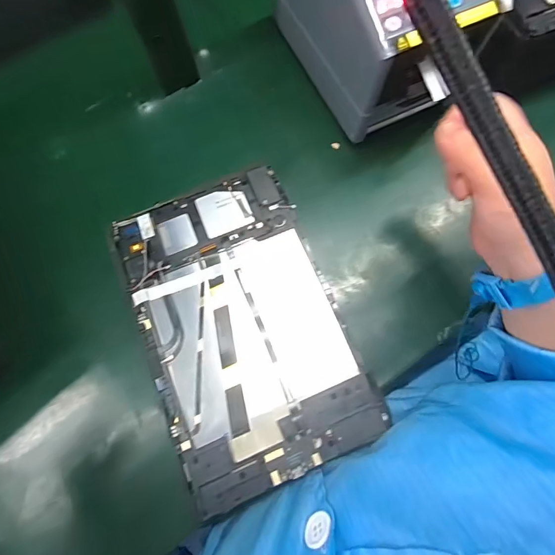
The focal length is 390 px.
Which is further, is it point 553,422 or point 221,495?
point 221,495

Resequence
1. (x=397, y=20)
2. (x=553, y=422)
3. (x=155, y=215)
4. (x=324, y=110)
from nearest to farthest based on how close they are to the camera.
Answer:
1. (x=553, y=422)
2. (x=397, y=20)
3. (x=155, y=215)
4. (x=324, y=110)

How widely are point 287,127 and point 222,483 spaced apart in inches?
12.36

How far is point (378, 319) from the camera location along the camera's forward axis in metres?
0.329

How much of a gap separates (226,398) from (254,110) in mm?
277

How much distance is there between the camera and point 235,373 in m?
0.308

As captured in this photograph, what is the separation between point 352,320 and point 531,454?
154 millimetres

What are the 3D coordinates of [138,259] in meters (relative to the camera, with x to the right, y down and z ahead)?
(-0.113, -0.017, 0.331)

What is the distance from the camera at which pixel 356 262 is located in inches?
13.61

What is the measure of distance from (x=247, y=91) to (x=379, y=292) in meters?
0.248

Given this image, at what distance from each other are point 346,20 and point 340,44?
0.98 inches

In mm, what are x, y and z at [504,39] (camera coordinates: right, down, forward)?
(198, -208, 317)

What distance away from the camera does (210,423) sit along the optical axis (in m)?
0.296

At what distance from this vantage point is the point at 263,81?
1.322ft

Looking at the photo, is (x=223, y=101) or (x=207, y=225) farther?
(x=223, y=101)

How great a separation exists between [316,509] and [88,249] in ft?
1.112

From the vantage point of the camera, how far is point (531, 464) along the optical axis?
0.190m

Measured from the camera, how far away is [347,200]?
36.5cm

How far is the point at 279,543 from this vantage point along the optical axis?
24.6 centimetres

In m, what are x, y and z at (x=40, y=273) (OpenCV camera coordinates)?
(-0.227, -0.006, 0.398)

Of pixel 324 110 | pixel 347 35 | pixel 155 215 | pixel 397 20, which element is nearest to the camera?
pixel 397 20

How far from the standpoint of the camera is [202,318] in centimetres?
31.7
